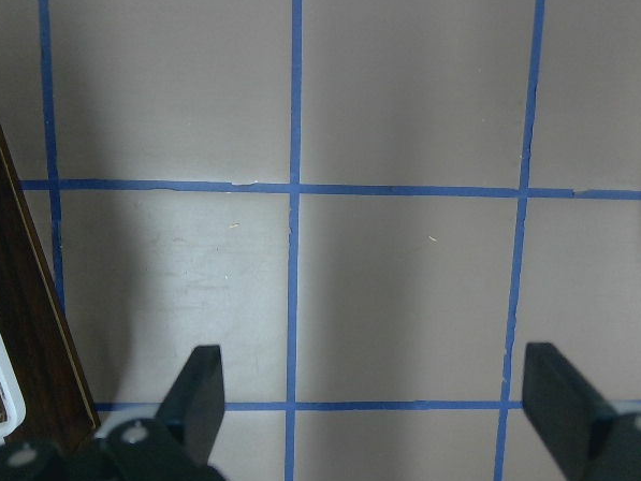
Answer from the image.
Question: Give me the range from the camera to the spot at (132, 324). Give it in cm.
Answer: 52.6 centimeters

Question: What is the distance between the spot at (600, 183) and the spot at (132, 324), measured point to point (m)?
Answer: 0.508 meters

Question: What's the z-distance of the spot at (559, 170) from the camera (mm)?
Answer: 510 millimeters

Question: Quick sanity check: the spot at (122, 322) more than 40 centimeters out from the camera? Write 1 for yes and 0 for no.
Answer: 1

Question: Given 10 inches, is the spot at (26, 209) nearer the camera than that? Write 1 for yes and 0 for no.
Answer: 0

